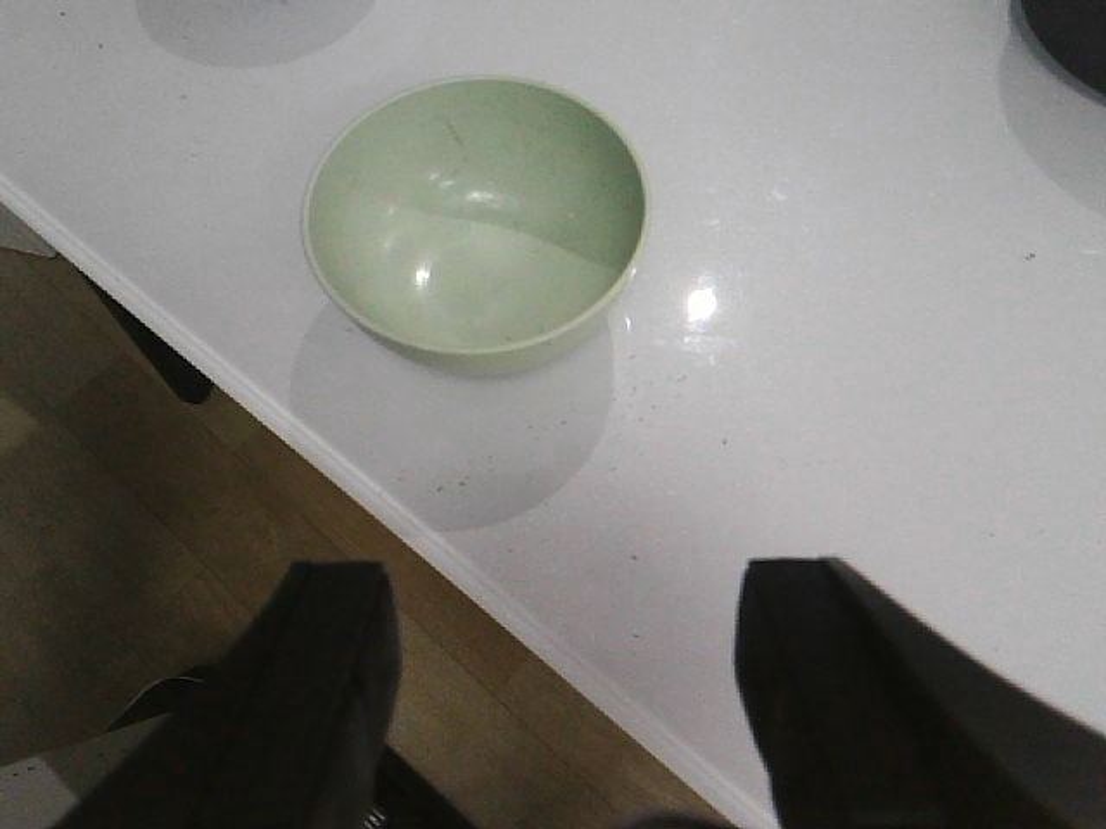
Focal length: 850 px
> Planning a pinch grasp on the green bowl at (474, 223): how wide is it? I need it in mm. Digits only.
126
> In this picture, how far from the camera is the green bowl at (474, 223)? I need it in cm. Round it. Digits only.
38
